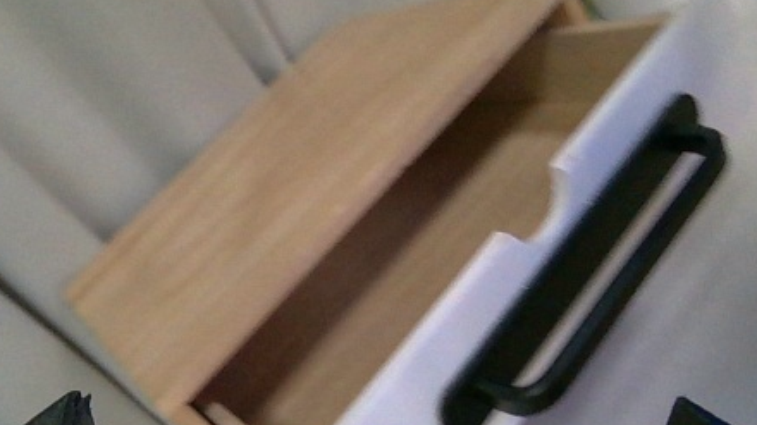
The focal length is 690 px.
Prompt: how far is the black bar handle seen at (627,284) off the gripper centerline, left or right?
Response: Right by 12 cm

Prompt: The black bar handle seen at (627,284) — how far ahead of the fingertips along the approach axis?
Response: Roughly 17 cm

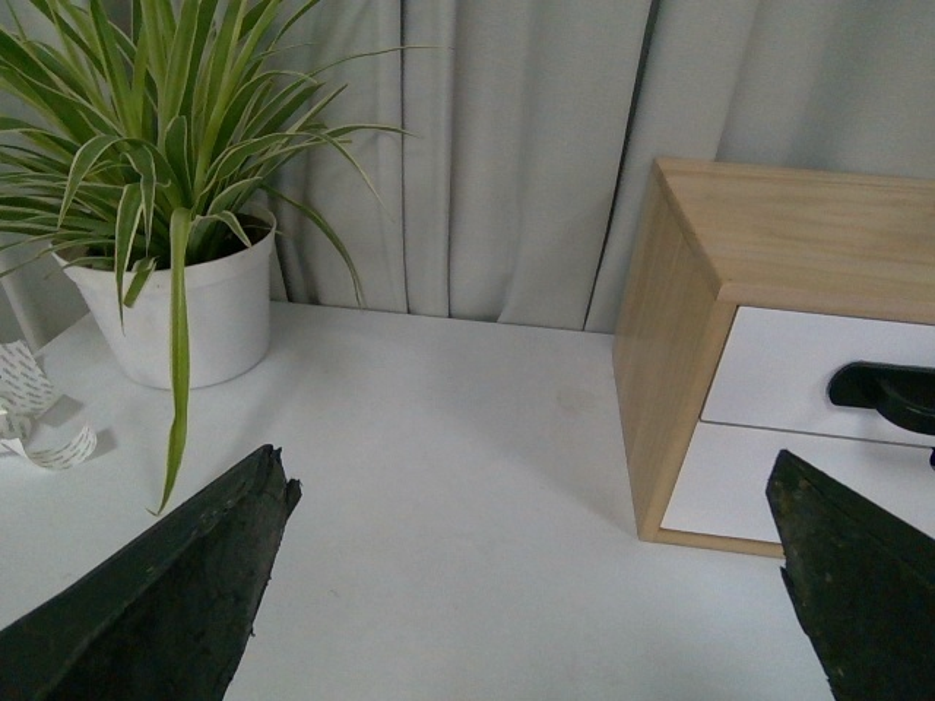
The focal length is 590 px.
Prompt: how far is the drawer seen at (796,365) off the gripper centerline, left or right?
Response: Right by 17 cm

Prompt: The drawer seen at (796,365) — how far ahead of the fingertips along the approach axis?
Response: Roughly 20 cm

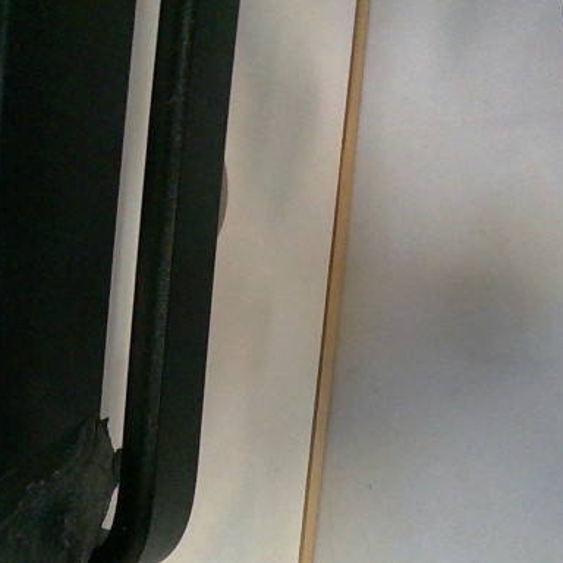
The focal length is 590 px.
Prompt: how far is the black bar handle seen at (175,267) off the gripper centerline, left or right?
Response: Left by 3 cm

